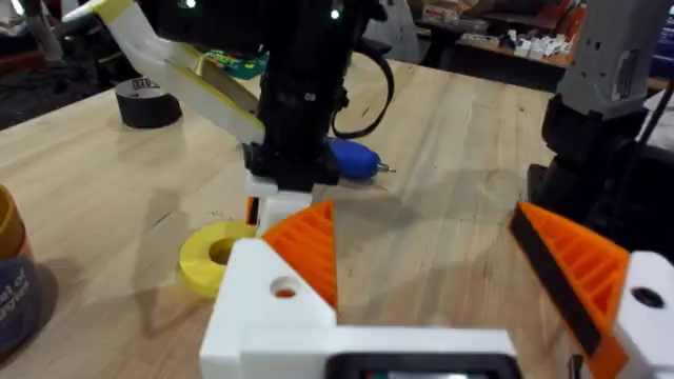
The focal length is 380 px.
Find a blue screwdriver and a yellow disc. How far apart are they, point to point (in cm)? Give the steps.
Blue screwdriver: pixel (361, 164), depth ≈ 48.0 cm
Yellow disc: pixel (209, 243), depth ≈ 36.9 cm
Offset in the image plane ≈ 17.6 cm
Depth offset = 48.0 − 36.9 = 11.1 cm
Straight-line distance = √(offset in the image plane² + depth offset²) = √(17.6² + 11.1²) = 20.8 cm
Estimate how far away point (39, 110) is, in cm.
238.7
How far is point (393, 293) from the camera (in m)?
0.360
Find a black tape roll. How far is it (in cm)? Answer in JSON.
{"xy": [151, 111], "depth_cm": 55.7}
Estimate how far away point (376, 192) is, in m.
0.492
